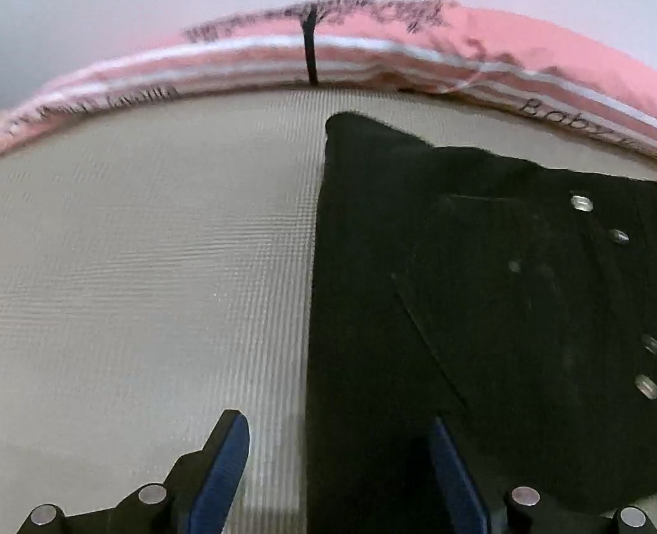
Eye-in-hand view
1. Is the camera closer to the surface at (x=394, y=213) than to the surface at (x=568, y=460)? Reply YES or NO.
NO.
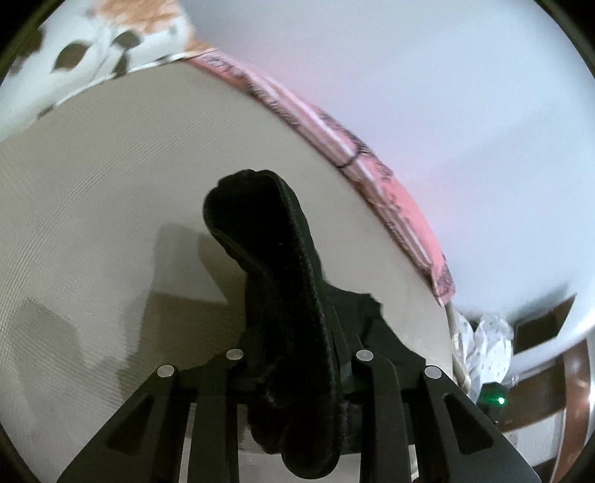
2. Is the camera closer to the surface at (x=377, y=104) than to the surface at (x=148, y=294)? Reply YES or NO.
NO.
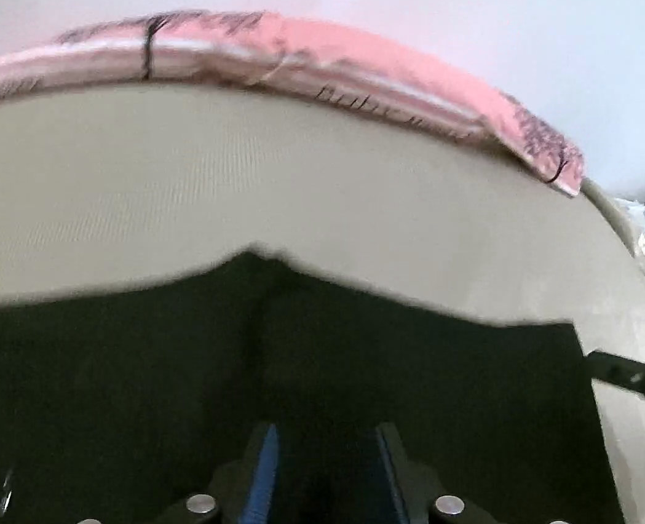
3. Is the camera closer to the surface at (x=273, y=105) than to the surface at (x=444, y=279)? Reply YES or NO.
NO.
